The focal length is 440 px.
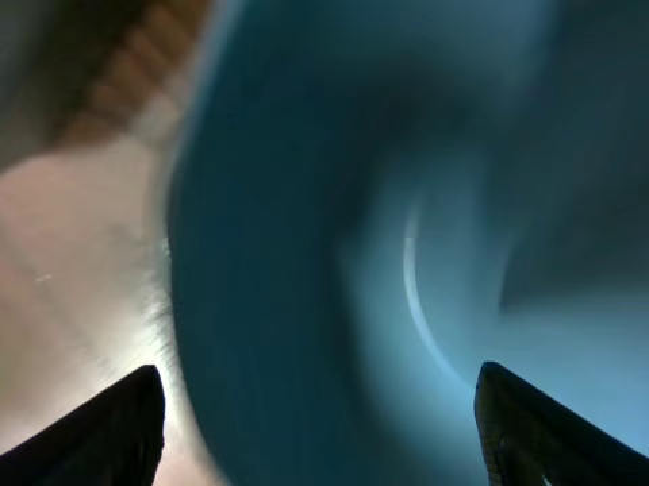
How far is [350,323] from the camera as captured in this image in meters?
0.127

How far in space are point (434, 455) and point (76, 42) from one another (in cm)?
15.7

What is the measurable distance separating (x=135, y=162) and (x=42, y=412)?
104mm

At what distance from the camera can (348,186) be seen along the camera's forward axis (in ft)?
0.377

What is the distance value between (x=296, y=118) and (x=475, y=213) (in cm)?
5.2

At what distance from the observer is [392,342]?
0.129 metres

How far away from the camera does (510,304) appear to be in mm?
121

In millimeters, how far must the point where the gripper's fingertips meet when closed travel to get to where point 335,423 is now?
50

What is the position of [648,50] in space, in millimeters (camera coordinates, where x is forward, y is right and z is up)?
(98, 71, 42)

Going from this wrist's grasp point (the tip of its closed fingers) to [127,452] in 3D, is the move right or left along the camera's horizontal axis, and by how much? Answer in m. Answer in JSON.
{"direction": "left", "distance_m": 0.033}

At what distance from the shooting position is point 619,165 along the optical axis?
107 millimetres

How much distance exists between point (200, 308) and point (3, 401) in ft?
0.298

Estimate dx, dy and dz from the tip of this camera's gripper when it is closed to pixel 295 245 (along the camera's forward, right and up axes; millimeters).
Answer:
(27, -5, 34)

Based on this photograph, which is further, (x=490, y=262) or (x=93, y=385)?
(x=93, y=385)

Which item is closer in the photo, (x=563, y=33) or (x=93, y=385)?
(x=563, y=33)

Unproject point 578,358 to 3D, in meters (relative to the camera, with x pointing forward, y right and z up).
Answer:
(0.125, 0.071, -0.032)

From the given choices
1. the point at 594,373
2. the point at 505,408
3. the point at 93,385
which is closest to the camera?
the point at 505,408

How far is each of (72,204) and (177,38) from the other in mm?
57

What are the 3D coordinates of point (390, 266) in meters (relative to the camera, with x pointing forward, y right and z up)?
(0.122, 0.018, -0.006)

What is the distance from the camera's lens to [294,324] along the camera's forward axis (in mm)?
130

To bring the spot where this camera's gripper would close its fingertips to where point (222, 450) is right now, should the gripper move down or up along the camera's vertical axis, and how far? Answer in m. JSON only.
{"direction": "down", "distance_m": 0.037}

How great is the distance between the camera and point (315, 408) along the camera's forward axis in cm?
13.8

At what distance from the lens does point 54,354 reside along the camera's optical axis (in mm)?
144

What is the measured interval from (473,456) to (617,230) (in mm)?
80

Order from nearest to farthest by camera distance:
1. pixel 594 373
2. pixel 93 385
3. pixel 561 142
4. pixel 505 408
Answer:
1. pixel 505 408
2. pixel 561 142
3. pixel 594 373
4. pixel 93 385

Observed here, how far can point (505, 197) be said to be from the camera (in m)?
0.112

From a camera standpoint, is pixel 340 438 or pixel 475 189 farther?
pixel 340 438
